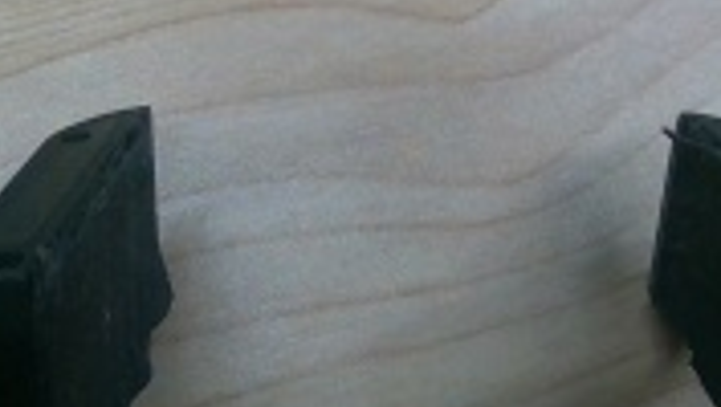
Looking at this photo, is the surface at (592, 120) farther from the camera than the surface at (694, 278)? (Y/N)

Y

Range to the surface at (519, 144)? In centimetres, please.

12.2

what depth is the surface at (576, 197) at
In centimetres, please.

12.0

